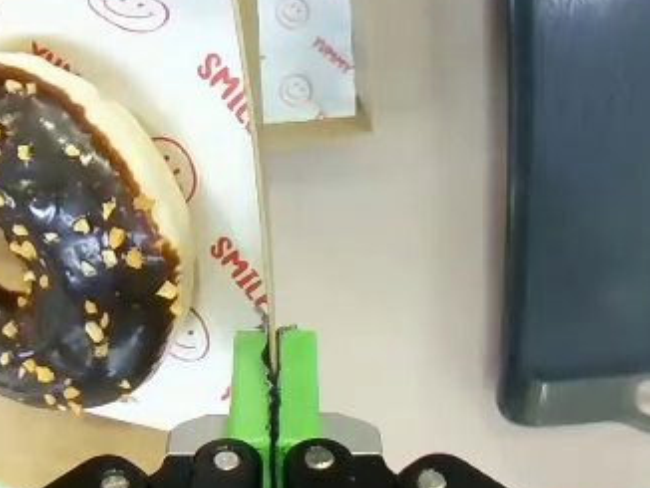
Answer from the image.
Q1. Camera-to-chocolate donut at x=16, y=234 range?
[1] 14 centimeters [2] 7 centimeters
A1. [1]

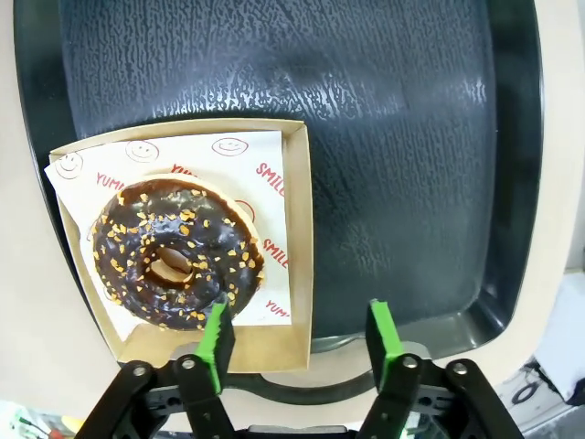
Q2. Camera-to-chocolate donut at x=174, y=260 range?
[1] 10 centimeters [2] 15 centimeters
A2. [2]

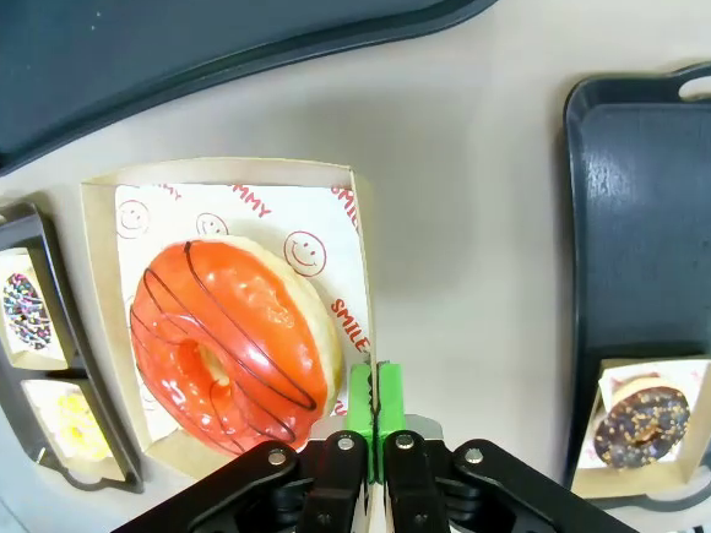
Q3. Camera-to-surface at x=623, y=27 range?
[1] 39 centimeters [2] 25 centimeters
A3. [2]

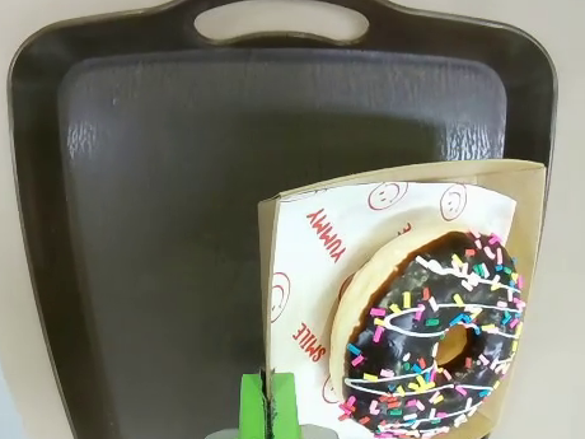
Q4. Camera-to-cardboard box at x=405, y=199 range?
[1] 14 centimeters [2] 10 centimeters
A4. [1]

